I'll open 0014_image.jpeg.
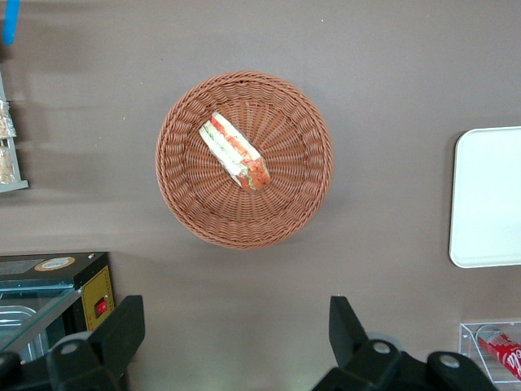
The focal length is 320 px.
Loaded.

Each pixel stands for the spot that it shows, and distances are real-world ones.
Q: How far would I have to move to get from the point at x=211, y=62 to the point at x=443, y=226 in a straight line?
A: 0.525 m
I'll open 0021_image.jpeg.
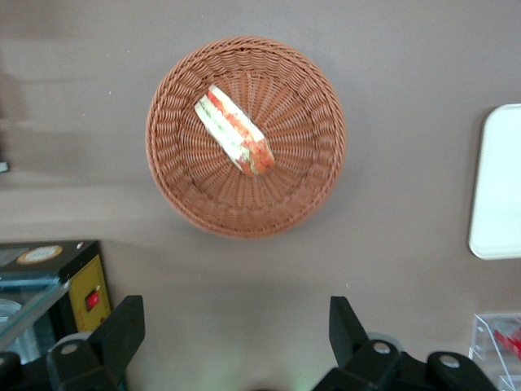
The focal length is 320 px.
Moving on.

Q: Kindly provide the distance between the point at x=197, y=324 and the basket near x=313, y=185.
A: 0.352 m
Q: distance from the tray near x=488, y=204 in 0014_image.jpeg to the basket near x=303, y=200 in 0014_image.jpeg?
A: 0.358 m
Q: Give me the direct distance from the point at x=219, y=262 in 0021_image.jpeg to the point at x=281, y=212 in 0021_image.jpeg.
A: 0.156 m
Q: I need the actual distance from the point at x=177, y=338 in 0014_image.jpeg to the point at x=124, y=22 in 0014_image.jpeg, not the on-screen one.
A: 0.598 m
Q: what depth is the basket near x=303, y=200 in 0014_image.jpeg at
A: 0.558 m
